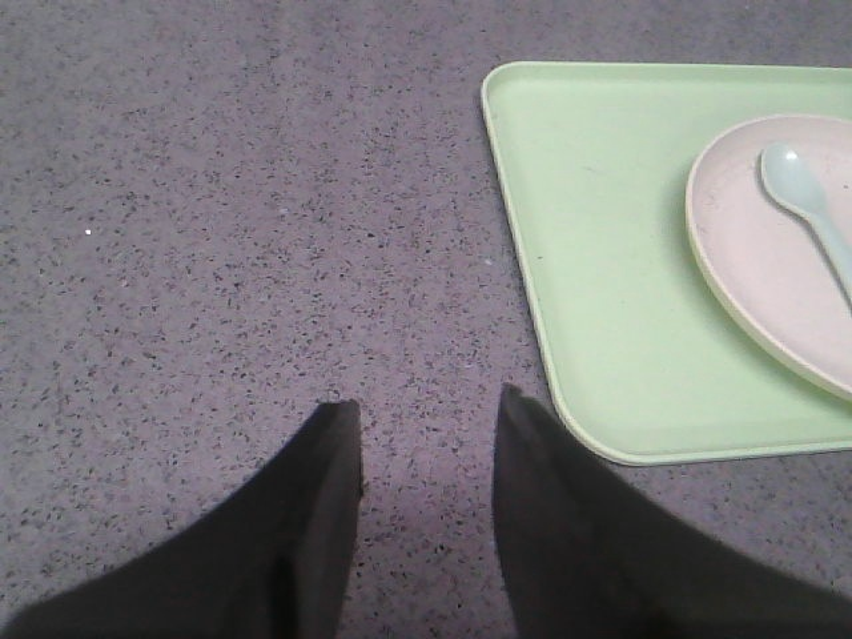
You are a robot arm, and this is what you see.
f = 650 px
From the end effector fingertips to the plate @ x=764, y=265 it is 30.5 centimetres.
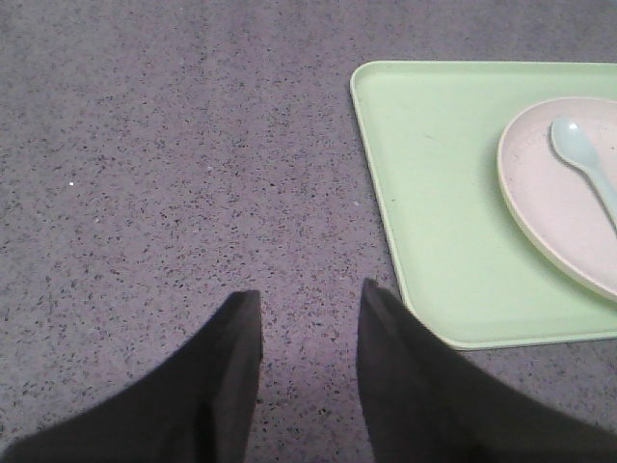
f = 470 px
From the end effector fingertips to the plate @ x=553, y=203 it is 30.8 centimetres.
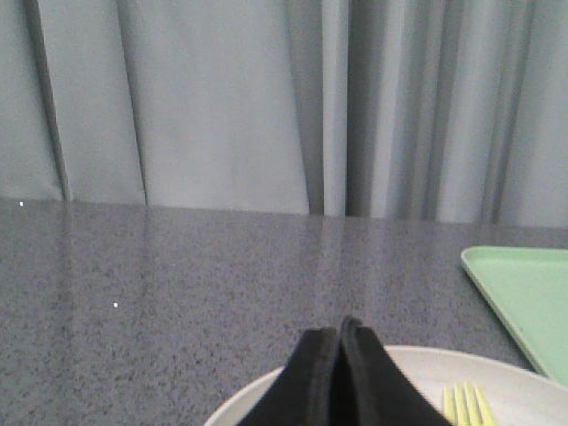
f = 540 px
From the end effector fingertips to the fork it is 17.9 centimetres.
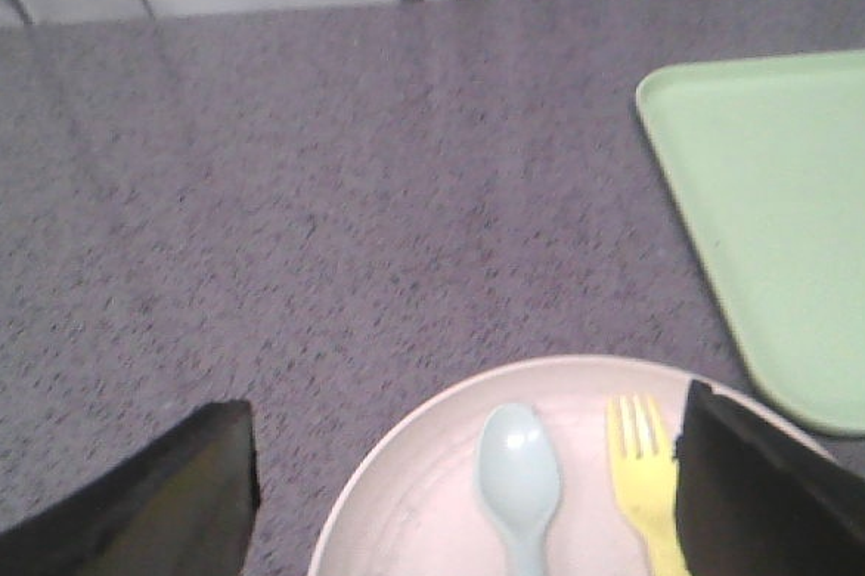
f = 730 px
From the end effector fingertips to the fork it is 18.9 centimetres.
